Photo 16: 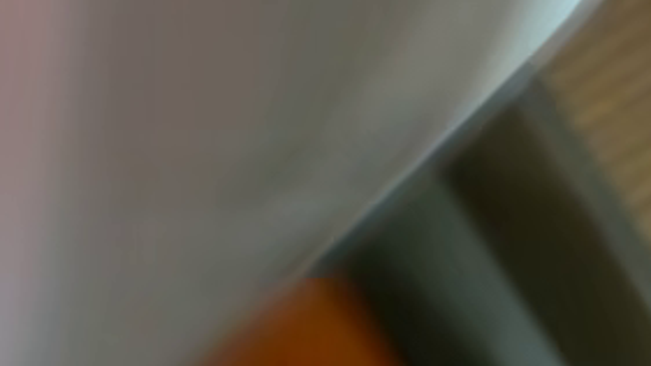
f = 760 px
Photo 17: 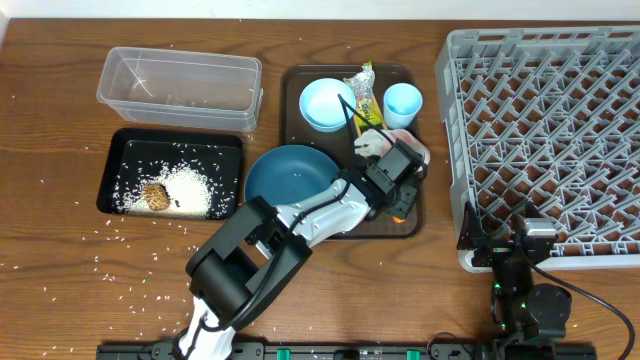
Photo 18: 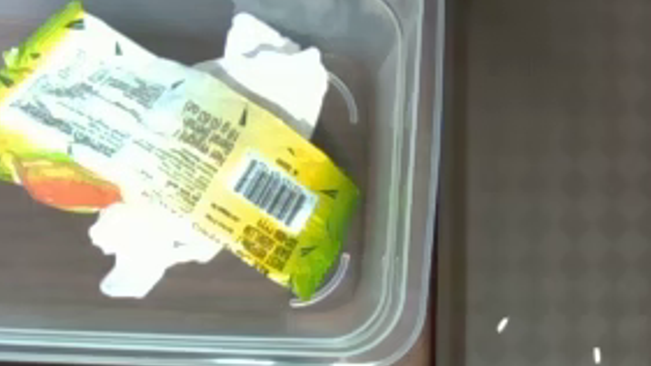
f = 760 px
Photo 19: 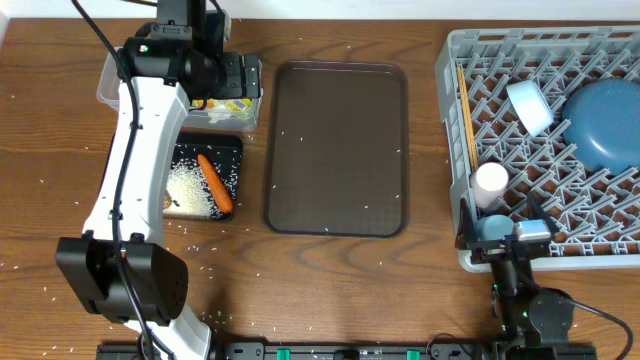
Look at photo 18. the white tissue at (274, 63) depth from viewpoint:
29.6 cm.
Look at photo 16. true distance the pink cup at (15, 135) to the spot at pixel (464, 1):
7.2 cm.
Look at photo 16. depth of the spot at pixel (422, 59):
12.1 cm.
